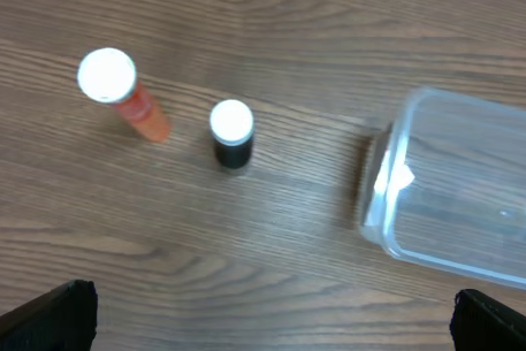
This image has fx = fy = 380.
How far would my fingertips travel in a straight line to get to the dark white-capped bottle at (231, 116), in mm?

178 mm

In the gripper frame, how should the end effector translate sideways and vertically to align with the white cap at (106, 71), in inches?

left by 4.0 in and up by 1.0 in

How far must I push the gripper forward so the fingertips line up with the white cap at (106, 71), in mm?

161 mm

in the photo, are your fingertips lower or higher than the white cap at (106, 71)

lower

